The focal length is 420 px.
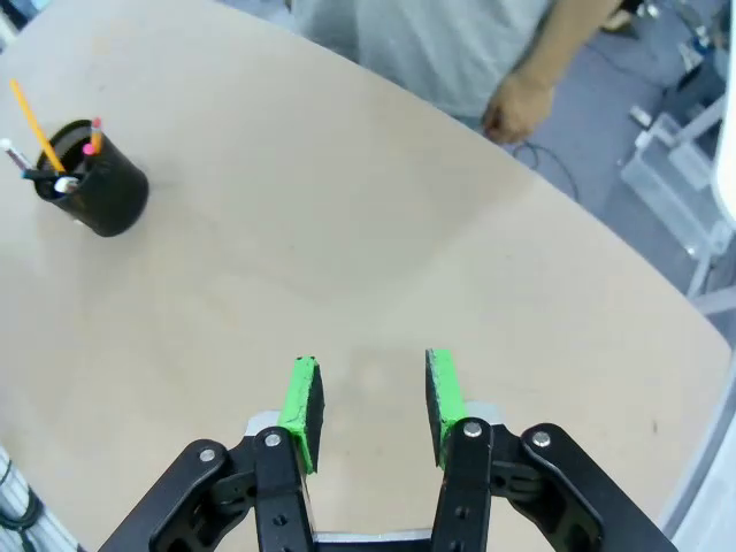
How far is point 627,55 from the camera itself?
1527 mm

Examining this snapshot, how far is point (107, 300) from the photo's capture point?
35.1cm

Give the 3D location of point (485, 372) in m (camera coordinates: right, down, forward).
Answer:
(0.101, 0.073, 0.346)

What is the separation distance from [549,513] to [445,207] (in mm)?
317

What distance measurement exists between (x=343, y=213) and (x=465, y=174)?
123 millimetres

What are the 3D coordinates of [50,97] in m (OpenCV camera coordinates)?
(-0.435, -0.259, 0.407)

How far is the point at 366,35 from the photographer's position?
46.8 cm

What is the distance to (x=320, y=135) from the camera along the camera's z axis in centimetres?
39.1

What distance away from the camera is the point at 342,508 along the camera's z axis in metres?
0.318

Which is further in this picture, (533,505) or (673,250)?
(673,250)

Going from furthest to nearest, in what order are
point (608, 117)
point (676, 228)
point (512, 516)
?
point (608, 117) > point (676, 228) > point (512, 516)

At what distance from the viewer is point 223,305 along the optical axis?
0.354m

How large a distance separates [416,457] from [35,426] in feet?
1.280

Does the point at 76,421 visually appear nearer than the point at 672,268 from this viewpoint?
Yes

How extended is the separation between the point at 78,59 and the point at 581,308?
0.698 meters

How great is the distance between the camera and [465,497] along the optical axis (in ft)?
0.264

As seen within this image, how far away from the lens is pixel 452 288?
361 millimetres

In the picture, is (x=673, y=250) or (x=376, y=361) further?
(x=673, y=250)

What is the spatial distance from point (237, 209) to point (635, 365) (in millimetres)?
412

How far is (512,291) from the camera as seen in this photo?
0.361m

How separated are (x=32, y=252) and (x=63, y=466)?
9.25 inches

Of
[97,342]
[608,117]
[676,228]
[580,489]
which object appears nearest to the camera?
[580,489]

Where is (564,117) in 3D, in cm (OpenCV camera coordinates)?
(75.9, -65.7, 141.4)
